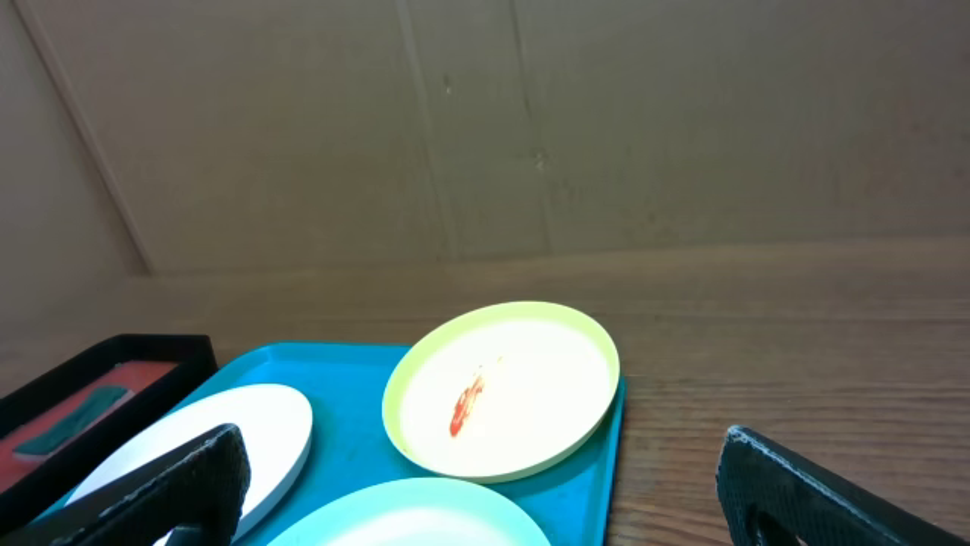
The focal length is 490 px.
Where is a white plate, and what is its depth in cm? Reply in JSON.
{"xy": [267, 408], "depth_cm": 43.6}
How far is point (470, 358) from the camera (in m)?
0.437
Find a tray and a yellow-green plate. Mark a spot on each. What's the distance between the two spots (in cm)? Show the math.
Tray: at (338, 372), depth ≈ 49.2 cm
Yellow-green plate: at (500, 392), depth ≈ 39.5 cm
Offset across the image ≈ 15.8 cm
Depth offset = 49.2 − 39.5 = 9.7 cm
Distance = √(offset across the image² + depth offset²) = √(15.8² + 9.7²) = 18.5 cm
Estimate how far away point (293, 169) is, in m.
0.753
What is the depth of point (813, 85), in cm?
48.4
